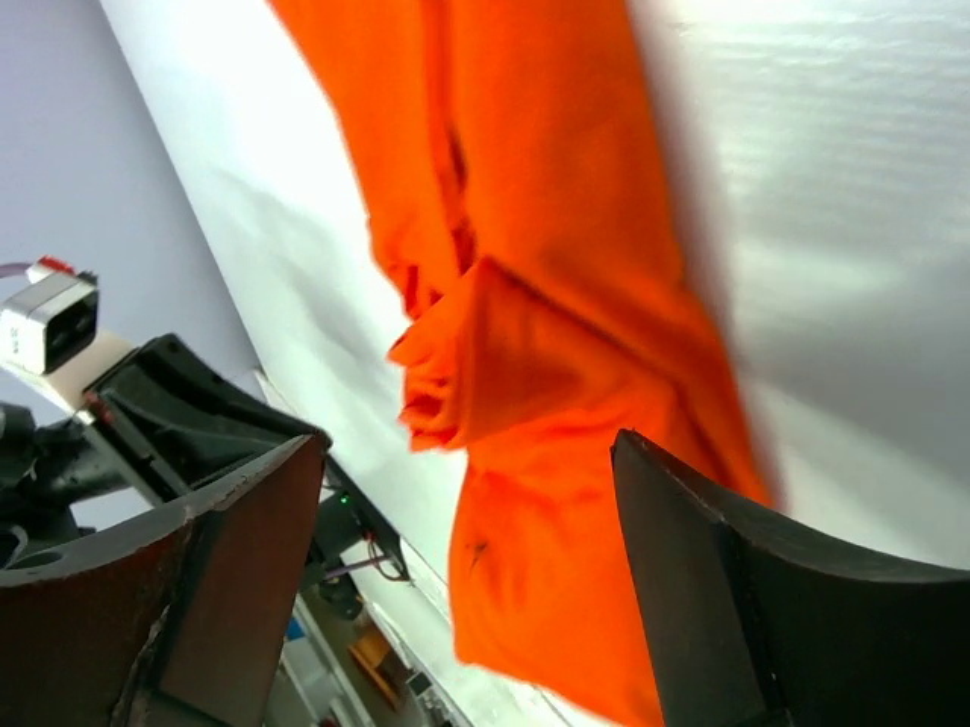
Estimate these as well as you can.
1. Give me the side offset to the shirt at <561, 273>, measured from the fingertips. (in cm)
right: 2.4 cm
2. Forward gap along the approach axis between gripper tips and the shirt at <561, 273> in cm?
3.6 cm
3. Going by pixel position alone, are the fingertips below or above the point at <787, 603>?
above
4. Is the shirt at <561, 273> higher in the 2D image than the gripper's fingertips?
yes
